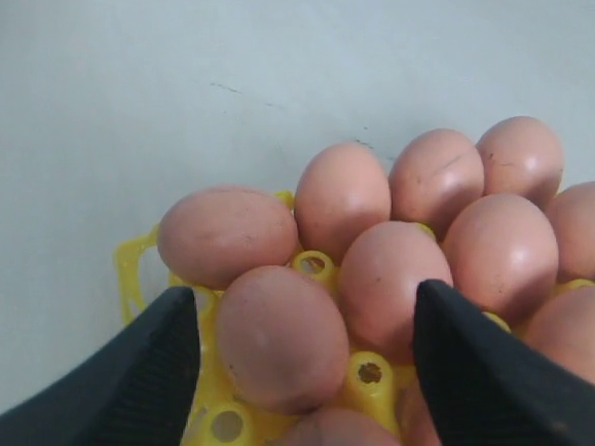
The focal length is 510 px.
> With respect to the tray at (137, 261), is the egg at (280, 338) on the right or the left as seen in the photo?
right
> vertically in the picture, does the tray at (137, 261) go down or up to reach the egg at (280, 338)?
down
